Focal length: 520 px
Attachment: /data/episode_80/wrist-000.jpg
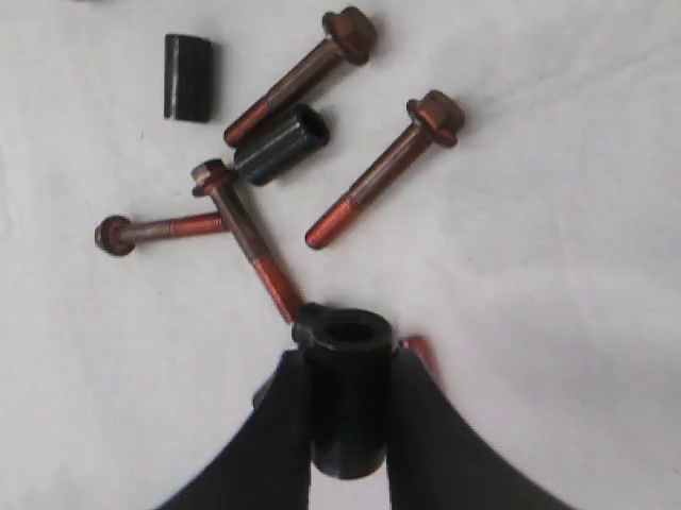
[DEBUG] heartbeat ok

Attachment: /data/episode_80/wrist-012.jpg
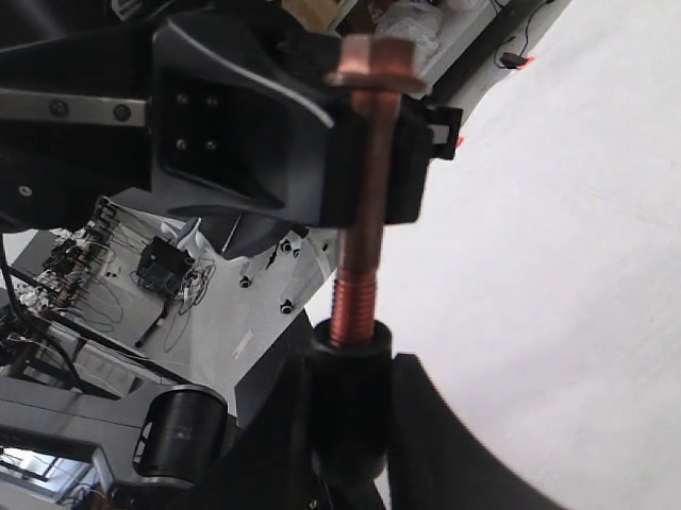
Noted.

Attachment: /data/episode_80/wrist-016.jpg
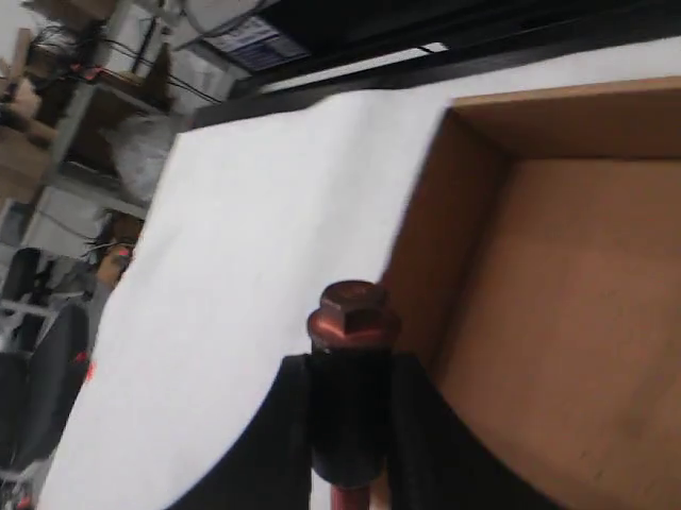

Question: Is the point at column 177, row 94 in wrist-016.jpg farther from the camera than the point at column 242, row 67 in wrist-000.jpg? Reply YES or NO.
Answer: YES

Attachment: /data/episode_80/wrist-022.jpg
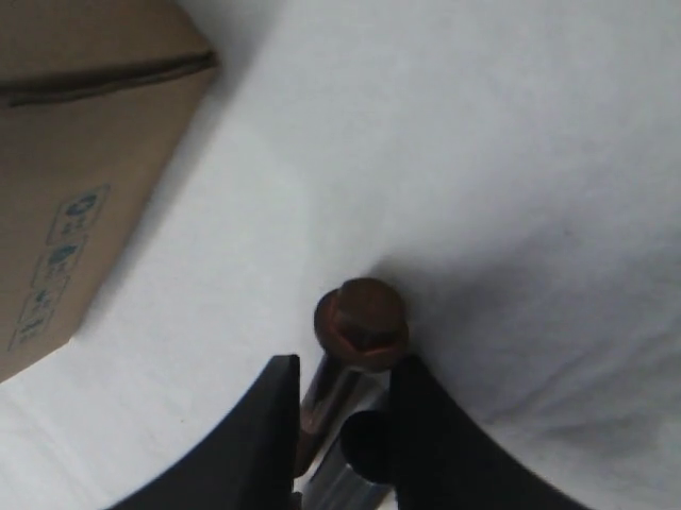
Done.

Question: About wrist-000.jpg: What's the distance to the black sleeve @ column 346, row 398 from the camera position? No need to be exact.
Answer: 10 cm

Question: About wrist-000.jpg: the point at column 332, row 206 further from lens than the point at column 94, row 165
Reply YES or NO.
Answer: NO

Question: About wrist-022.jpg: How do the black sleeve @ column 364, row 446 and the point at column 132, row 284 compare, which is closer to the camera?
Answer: The black sleeve @ column 364, row 446

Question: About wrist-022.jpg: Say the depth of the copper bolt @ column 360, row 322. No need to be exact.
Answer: 10 cm

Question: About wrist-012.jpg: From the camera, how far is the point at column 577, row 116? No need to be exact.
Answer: 52 cm

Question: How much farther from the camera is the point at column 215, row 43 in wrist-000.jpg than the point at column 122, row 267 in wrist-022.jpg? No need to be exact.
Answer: 5 cm

